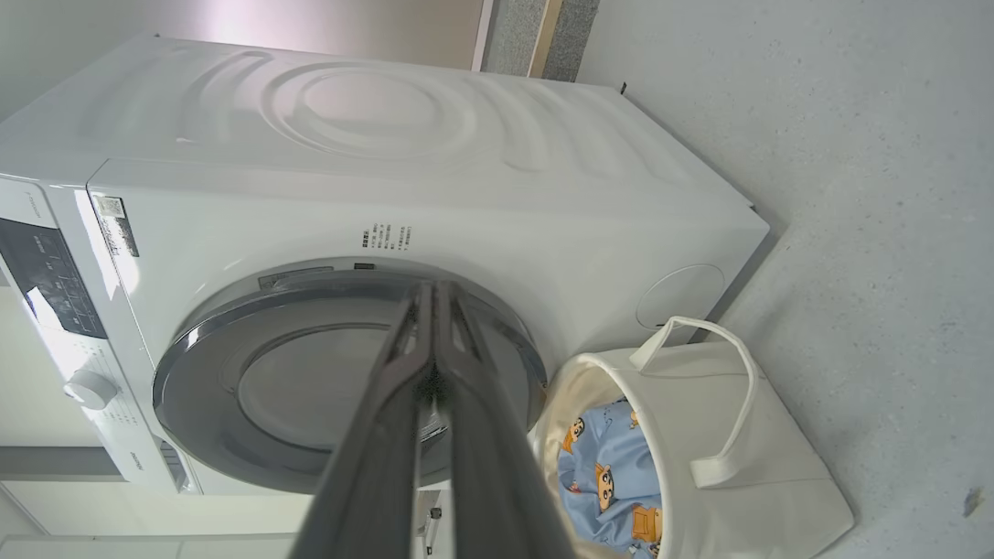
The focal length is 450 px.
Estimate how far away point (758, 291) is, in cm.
54.8
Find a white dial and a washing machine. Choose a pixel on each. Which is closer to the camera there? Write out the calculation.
White dial: at (91, 388), depth ≈ 54.9 cm
Washing machine: at (221, 198), depth ≈ 41.0 cm
Compare the depths: 41.0 < 54.9
Closer to the camera: washing machine
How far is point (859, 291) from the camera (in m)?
0.43
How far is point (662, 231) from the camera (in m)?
0.49
